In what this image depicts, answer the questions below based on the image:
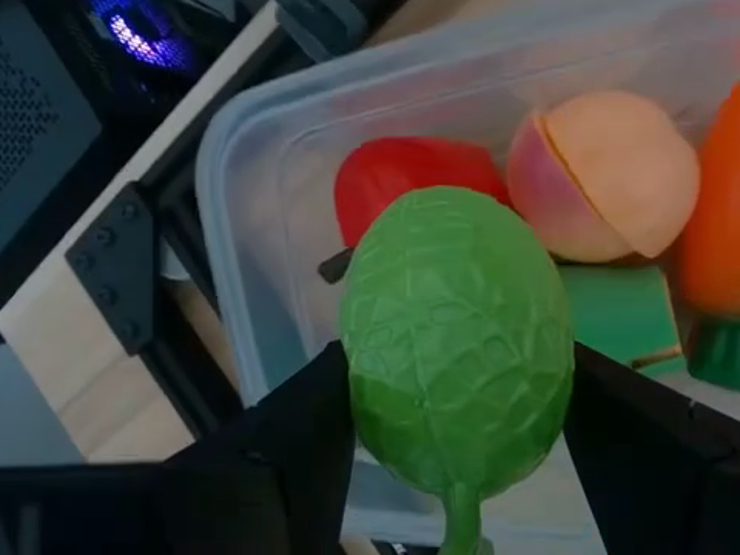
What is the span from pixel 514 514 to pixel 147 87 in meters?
0.57

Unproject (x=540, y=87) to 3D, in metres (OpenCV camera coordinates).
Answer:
(0.061, -0.068, 0.174)

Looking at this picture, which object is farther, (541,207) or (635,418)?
(541,207)

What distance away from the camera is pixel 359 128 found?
153 millimetres

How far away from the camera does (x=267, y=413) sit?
0.07 meters

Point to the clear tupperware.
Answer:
(250,170)

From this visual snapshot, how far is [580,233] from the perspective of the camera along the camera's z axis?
138mm

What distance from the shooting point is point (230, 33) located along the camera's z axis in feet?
2.67

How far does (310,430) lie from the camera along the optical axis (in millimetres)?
70

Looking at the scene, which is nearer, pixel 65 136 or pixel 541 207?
pixel 541 207

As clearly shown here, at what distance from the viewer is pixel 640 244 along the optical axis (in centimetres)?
13.6

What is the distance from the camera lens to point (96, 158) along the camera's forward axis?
0.51m

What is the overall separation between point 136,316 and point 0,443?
1.81m

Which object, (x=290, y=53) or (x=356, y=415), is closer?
(x=356, y=415)

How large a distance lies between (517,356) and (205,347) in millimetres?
209

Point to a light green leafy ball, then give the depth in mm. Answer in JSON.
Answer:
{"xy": [455, 333], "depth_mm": 78}

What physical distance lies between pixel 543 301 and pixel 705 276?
86mm

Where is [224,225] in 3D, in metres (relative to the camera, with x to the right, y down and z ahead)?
(-0.039, -0.014, 0.138)

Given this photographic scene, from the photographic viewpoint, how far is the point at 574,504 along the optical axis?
7.79 inches
